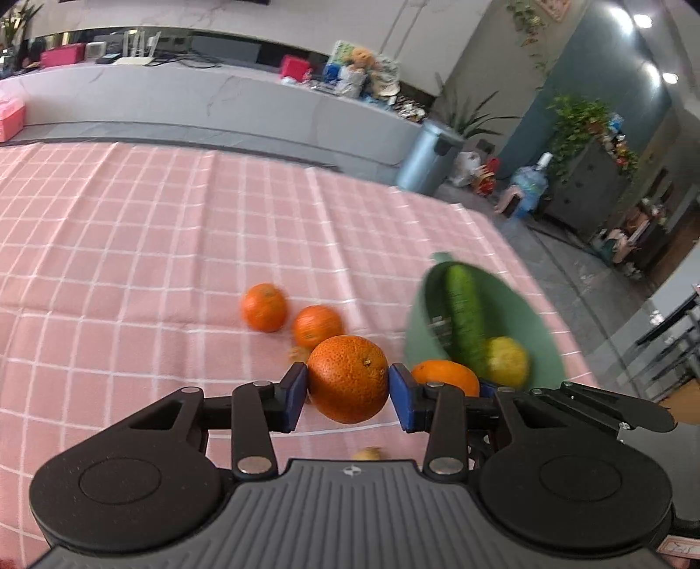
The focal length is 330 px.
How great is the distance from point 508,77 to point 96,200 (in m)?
2.411

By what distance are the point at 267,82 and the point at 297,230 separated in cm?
131.6

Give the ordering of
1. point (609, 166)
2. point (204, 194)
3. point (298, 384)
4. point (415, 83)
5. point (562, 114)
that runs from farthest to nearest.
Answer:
point (609, 166) > point (562, 114) > point (415, 83) > point (204, 194) > point (298, 384)

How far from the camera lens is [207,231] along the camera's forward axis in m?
0.341

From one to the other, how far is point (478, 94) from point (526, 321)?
2.093m

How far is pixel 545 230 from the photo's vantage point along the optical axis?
2401 millimetres

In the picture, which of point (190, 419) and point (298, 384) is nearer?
point (190, 419)

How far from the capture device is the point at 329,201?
48.0 centimetres

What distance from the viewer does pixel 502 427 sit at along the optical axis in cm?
7.5

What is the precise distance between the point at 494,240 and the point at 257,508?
0.700m

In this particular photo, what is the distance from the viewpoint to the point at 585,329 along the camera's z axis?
150.9 cm

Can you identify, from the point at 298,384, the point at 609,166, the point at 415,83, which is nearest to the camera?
the point at 298,384

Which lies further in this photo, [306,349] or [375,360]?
[306,349]

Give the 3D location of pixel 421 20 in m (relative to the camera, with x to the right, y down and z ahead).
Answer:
(0.405, -1.545, 1.340)

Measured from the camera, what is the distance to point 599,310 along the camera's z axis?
1.814 metres

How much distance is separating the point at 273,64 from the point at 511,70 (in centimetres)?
157.1

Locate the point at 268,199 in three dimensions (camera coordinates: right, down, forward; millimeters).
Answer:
(-112, -126, 425)

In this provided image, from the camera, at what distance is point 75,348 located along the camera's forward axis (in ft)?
0.627

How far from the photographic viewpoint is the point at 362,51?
142.6 centimetres

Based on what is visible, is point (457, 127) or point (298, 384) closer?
point (298, 384)

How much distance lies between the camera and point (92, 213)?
0.285m

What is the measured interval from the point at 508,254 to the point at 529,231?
6.117ft

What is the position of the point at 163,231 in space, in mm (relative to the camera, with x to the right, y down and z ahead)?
(-208, -67, 315)
